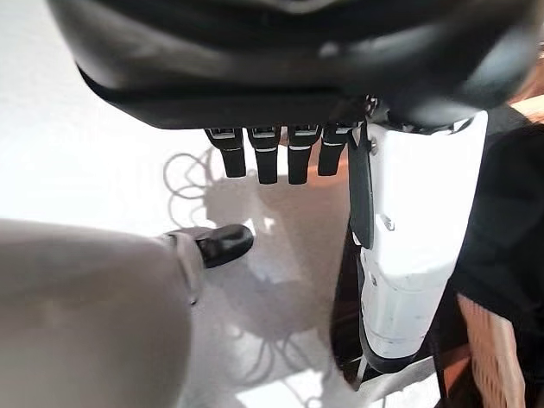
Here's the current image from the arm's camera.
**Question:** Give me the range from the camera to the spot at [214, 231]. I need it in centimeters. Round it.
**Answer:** Depth: 48 centimeters.

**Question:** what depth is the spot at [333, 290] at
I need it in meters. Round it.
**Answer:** The camera is 0.52 meters from the spot at [333, 290].

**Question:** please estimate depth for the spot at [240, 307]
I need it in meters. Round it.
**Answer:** 0.49 meters.

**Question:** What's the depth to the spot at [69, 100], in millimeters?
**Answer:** Estimated at 500 millimeters.

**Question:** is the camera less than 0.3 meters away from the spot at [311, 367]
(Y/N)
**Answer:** N

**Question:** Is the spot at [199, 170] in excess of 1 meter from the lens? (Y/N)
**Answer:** N

